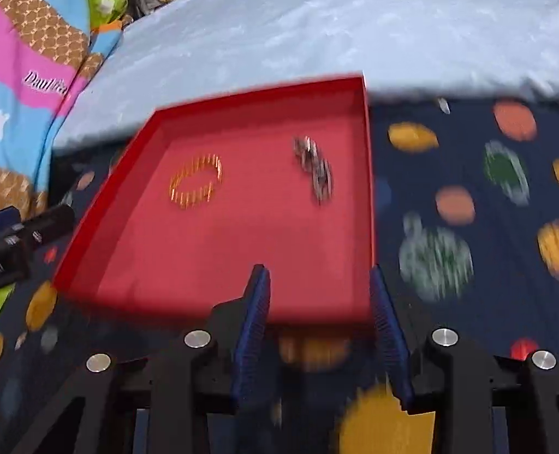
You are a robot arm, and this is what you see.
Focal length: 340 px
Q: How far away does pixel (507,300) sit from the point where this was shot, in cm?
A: 17.7 cm
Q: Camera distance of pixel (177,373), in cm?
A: 6.9 cm
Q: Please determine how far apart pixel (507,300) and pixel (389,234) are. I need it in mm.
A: 97 mm
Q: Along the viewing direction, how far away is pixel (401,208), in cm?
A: 24.6 cm
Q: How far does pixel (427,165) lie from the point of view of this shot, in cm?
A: 26.5 cm
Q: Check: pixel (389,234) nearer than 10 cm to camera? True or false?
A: false
